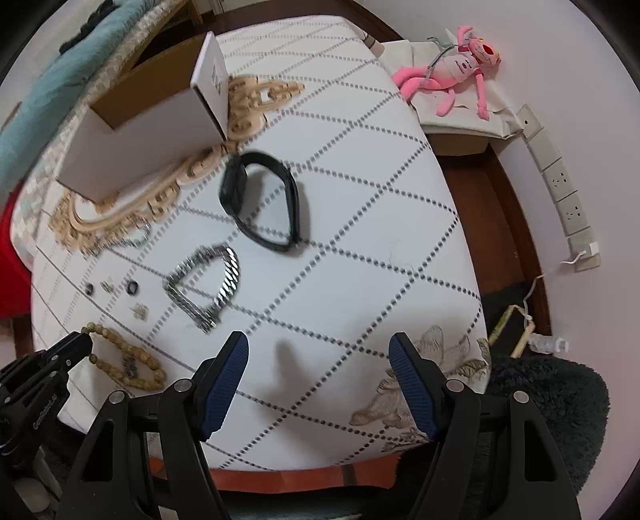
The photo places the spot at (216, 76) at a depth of 0.157 meters.
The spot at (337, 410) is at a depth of 0.143 meters.
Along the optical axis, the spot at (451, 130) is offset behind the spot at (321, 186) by 0.286 meters.
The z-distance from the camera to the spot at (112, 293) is 0.166 meters.
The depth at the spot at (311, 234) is 0.165 meters.
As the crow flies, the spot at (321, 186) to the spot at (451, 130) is 0.510 meters.
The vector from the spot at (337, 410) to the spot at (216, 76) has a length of 0.288 meters.
